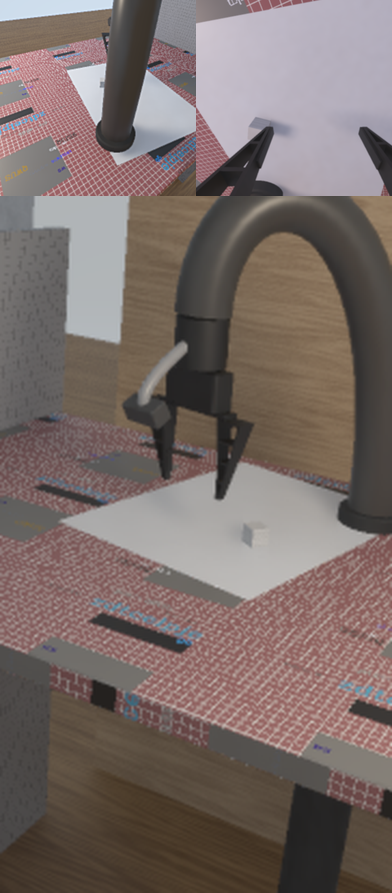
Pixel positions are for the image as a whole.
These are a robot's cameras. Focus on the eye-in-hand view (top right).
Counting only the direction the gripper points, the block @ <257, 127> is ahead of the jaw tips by 1.3 inches.
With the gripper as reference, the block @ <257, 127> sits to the left.
